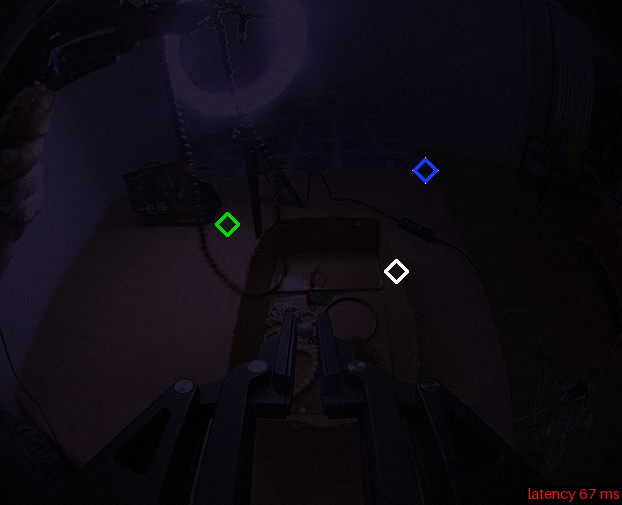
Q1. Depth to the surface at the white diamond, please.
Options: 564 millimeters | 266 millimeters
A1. 266 millimeters

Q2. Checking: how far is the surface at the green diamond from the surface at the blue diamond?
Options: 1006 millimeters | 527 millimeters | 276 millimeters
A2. 527 millimeters

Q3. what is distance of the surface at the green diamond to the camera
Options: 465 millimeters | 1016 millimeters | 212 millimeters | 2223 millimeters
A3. 465 millimeters

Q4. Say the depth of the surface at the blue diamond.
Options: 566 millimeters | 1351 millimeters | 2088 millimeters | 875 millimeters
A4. 566 millimeters

